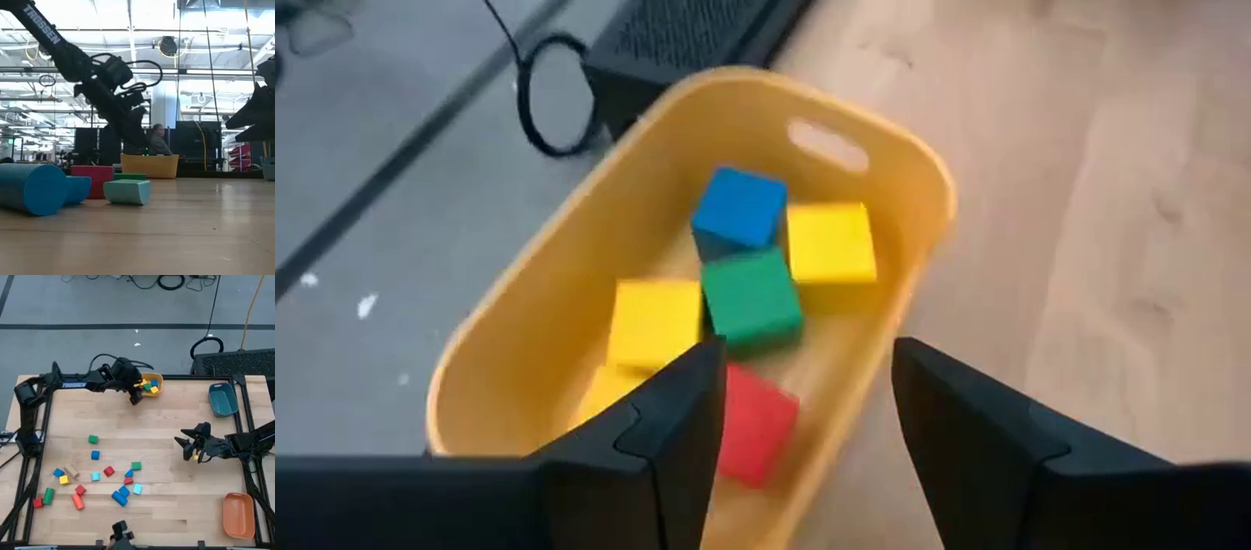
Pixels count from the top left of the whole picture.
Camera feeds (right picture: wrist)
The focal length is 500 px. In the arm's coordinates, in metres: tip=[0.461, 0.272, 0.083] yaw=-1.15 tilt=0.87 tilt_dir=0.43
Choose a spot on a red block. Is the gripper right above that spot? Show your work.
Red block: pixel (755, 428)
Where the gripper would land: (804, 416)
Error right in the picture ≈ -0.014 m
Error up in the picture ≈ -0.004 m
Picture right, in the arm's axes = (cos(yaw), sin(yaw)) = (cos(-1.15), sin(-1.15)) = (0.408, -0.913)
Picture up, in the arm's axes = (-sin(yaw), cos(yaw)) = (0.913, 0.408)
Move = error right * picture right + error up * picture up = -0.014 * (0.408, -0.913) + (-0.004) * (0.913, 0.408) = (-0.009, 0.011) m
New position = tip + move = (0.461, 0.272) + (-0.009, 0.011) = (0.452, 0.283) m
Distance to move = sqrt((-0.009)^2 + 0.011^2) = 0.014 m
Lined up (within 0.02 m)? 0.014 < 0.02, so yes
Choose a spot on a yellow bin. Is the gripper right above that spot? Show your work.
Yellow bin: pixel (543, 291)
Where the gripper would land: (804, 416)
Error right in the picture ≈ -0.077 m
Error up in the picture ≈ 0.032 m
Picture right, in the arm's axes = (cos(yaw), sin(yaw)) = (cos(-1.15), sin(-1.15)) = (0.408, -0.913)
Picture up, in the arm's axes = (-sin(yaw), cos(yaw)) = (0.913, 0.408)
Move = error right * picture right + error up * picture up = -0.077 * (0.408, -0.913) + 0.032 * (0.913, 0.408) = (-0.002, 0.083) m
New position = tip + move = (0.461, 0.272) + (-0.002, 0.083) = (0.459, 0.355) m
Distance to move = sqrt((-0.002)^2 + 0.083^2) = 0.083 m
Lined up (within 0.02 m)? 0.083 >= 0.02, so no
